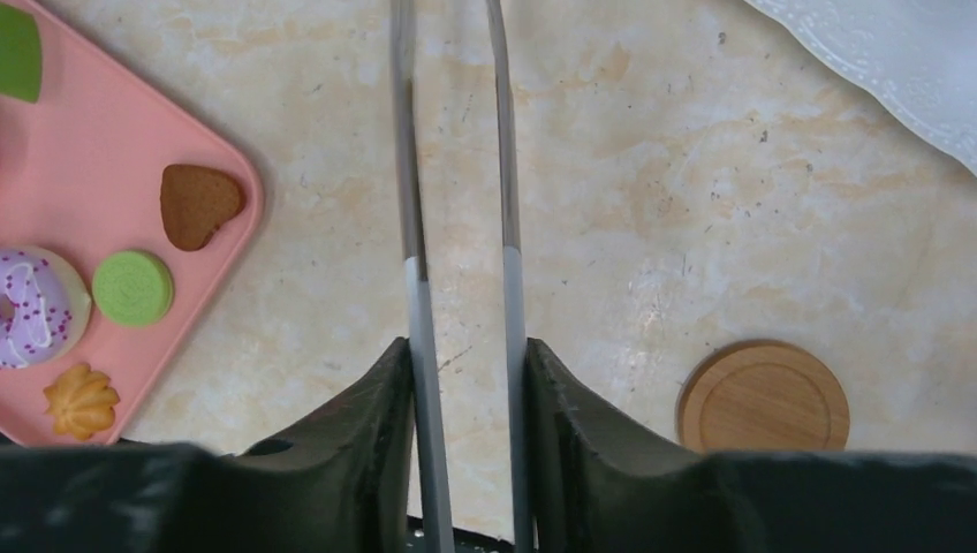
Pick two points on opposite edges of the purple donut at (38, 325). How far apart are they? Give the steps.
True size ~ 6.1 cm
Edges: (44, 250), (44, 361)
Size in pixels = 361 - 250 = 111 px
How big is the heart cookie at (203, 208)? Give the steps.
True size ~ 4.4 cm
Edges: (203, 167), (203, 247)
Size in pixels = 247 - 167 = 80 px
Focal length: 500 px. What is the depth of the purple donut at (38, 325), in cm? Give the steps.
Distance from the camera = focal length * true size / size in pixels = 500 * 6.1 / 111 = 27.5 cm
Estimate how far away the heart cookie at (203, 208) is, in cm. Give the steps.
Distance from the camera = focal length * true size / size in pixels = 500 * 4.4 / 80 = 27.5 cm
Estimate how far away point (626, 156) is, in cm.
27.0
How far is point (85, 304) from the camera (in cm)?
28.3
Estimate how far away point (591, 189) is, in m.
0.273
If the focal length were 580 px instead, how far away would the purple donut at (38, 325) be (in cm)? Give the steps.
Distance from the camera = focal length * true size / size in pixels = 580 * 6.1 / 111 = 31.9 cm
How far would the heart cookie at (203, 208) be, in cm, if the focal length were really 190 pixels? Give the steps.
Distance from the camera = focal length * true size / size in pixels = 190 * 4.4 / 80 = 10.5 cm
